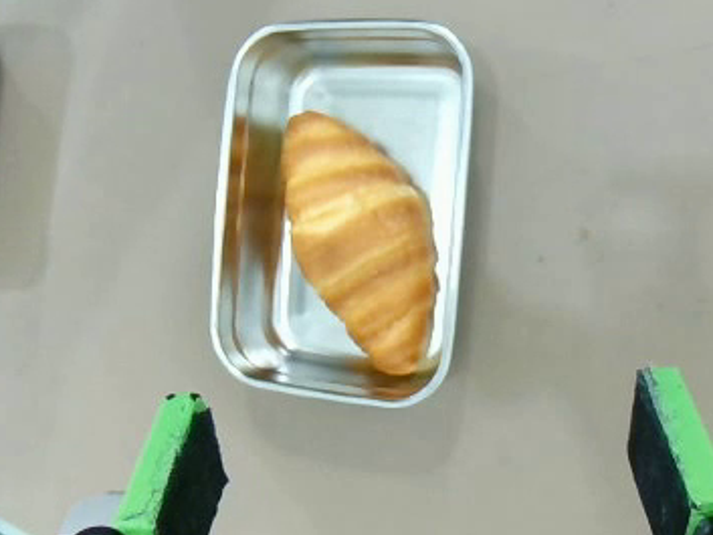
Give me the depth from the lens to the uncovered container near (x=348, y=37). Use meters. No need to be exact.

0.36 meters

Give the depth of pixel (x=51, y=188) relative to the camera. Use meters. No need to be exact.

0.48 meters

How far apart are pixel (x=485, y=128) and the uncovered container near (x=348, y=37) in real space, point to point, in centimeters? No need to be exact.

9 centimeters

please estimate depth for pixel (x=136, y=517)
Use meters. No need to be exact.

0.10 meters

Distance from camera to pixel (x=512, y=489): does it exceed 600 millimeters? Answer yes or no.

no

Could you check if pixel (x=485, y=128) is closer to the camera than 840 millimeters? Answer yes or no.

yes

